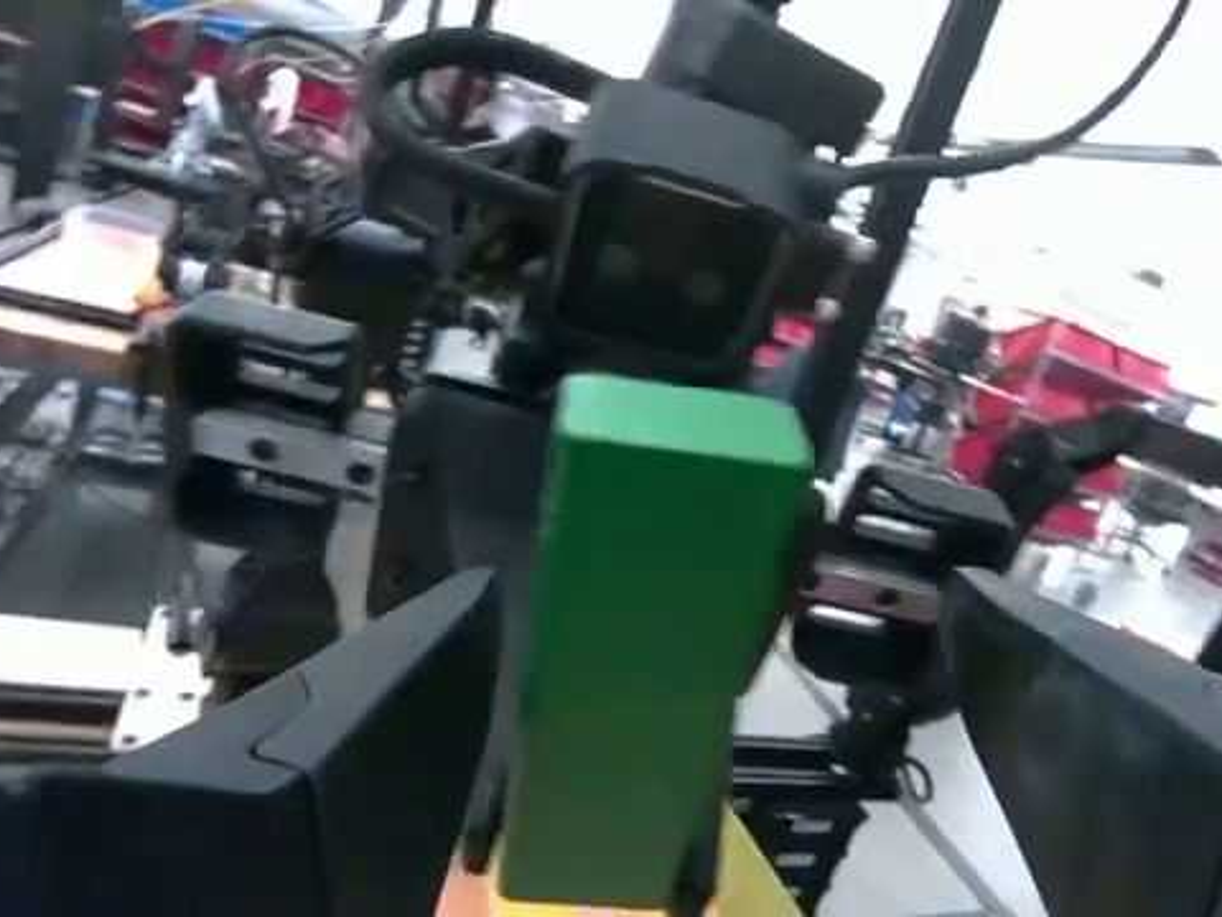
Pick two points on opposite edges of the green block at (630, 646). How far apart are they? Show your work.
True size ≈ 2.5 cm
Opposite edges: (535, 634), (757, 663)
Apparent size = √((757 - 535)² + (663 - 634)²) = 224 px
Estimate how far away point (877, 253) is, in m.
0.615
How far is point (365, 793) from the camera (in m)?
0.067
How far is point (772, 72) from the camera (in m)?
0.206
